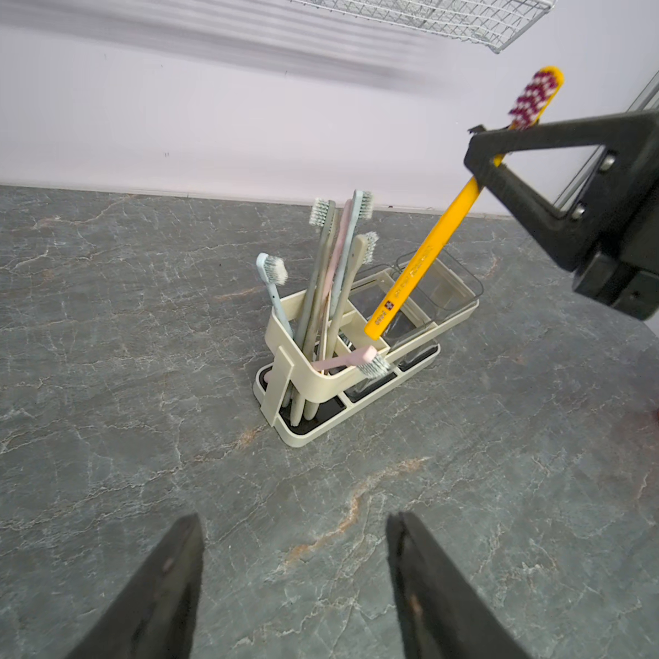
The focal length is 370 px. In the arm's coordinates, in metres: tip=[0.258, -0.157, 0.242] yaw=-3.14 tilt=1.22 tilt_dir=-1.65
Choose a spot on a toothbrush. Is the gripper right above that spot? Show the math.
Toothbrush: at (547, 81)
Going straight down, the gripper lands at: (214, 634)
Offset right in the picture ≈ 0.103 m
Offset up in the picture ≈ 0.165 m
Picture right, in the arm's axes = (cos(yaw), sin(yaw)) = (cos(-3.14), sin(-3.14)) = (-1.000, -0.002)
Picture up, in the arm's axes = (-sin(yaw), cos(yaw)) = (0.002, -1.000)
Move = offset right × picture right + offset up × picture up = 0.103 × (-1.000, -0.002) + 0.165 × (0.002, -1.000) = (-0.103, -0.165) m
Goal = tip + move = (0.258, -0.157) + (-0.103, -0.165) = (0.155, -0.322) m
Length of the move = √((-0.103)² + (-0.165)²) = 0.195 m
Lined up (within 0.02 m)? 0.195 ≥ 0.02, so no
